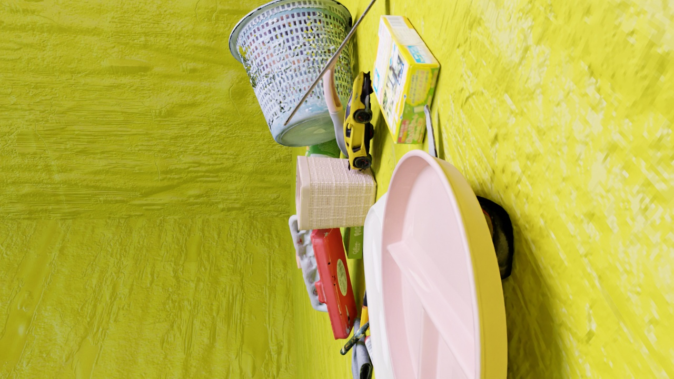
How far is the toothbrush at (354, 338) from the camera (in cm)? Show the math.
Opposite edges: (369, 323), (341, 354)
Actual size across the line of sight ≈ 6.3 cm
Apparent size = √((369 - 341)² + (354 - 323)²) = 42 px
Focal length ≈ 480 px
Depth = focal length · actual size / apparent size = 480 · 6.3 / 42 = 72.0 cm
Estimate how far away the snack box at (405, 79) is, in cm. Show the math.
Opposite edges: (410, 23), (395, 142)
Actual size across the line of sight ≈ 12.7 cm
Apparent size = √((410 - 395)² + (142 - 23)²) = 120 px
Depth = focal length · actual size / apparent size = 480 · 12.7 / 120 = 50.8 cm
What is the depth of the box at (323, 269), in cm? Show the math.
Opposite edges: (293, 215), (345, 338)
Actual size across the line of sight ≈ 22.5 cm
Apparent size = √((345 - 293)² + (338 - 215)²) = 134 px
Depth = focal length · actual size / apparent size = 480 · 22.5 / 134 = 80.6 cm
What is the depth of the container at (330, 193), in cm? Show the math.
Opposite edges: (295, 192), (375, 192)
Actual size across the line of sight ≈ 12.1 cm
Apparent size = 375 - 295 = 80 px
Depth = focal length · actual size / apparent size = 480 · 12.1 / 80 = 72.6 cm
